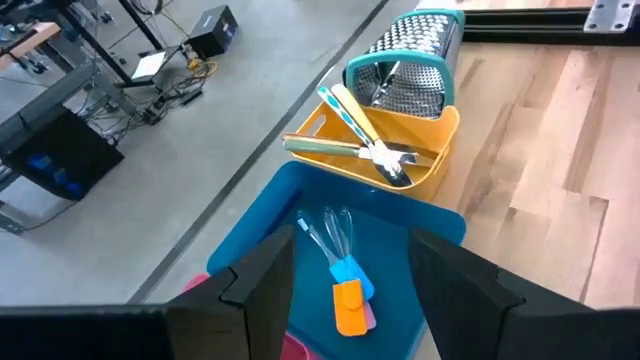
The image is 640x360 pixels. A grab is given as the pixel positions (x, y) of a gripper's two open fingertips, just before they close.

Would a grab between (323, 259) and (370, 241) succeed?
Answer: No

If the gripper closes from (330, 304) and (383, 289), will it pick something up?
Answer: Yes

